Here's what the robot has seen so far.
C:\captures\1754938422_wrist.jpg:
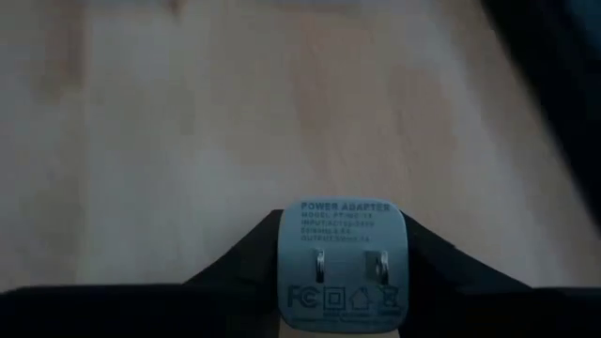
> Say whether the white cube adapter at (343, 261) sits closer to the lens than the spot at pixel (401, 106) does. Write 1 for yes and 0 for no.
1
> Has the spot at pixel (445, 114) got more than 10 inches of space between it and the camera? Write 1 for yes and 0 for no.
0
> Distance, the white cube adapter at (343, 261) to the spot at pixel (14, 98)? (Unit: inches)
5.8 inches
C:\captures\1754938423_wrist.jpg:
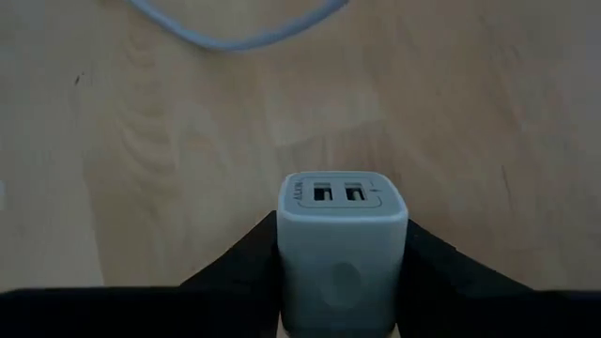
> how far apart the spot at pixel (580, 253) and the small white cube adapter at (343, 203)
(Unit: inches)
3.5 inches
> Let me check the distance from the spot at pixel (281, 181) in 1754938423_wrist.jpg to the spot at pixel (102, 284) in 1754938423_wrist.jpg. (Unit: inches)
3.6 inches
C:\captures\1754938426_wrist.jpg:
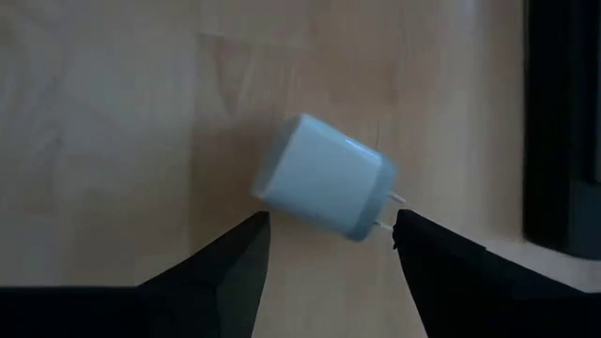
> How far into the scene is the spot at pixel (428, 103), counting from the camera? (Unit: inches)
5.8 inches
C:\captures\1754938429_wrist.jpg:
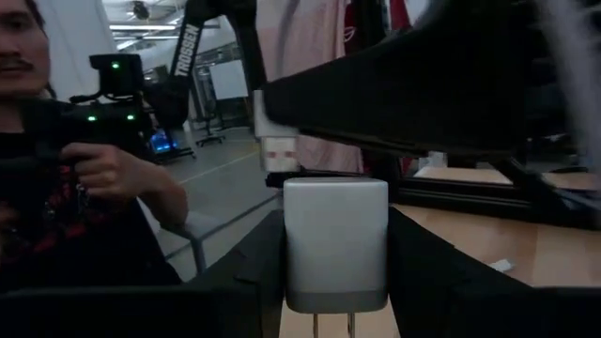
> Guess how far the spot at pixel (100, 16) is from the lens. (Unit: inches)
81.4 inches
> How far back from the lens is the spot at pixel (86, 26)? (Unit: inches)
79.1 inches
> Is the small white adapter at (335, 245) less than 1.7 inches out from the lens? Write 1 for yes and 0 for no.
0
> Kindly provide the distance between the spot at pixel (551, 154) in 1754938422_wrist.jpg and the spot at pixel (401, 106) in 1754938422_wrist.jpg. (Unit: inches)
3.0 inches
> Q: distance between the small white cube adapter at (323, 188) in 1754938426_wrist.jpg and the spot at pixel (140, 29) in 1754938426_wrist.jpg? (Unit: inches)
3.5 inches
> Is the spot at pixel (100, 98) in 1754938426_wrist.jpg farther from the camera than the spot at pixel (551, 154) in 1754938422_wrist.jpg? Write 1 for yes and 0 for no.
0
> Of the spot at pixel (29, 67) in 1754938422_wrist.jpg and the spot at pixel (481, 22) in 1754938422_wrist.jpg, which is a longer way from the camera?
the spot at pixel (481, 22) in 1754938422_wrist.jpg
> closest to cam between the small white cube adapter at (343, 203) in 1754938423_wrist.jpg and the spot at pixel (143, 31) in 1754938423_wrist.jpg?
the small white cube adapter at (343, 203) in 1754938423_wrist.jpg
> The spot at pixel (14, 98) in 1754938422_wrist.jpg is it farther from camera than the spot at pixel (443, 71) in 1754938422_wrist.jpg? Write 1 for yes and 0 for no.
0
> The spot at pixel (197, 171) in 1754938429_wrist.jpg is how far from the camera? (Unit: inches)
161.0 inches
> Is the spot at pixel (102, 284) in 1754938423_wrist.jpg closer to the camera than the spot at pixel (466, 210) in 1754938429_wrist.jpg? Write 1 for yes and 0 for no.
1
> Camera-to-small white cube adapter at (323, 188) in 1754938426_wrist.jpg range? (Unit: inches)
3.7 inches
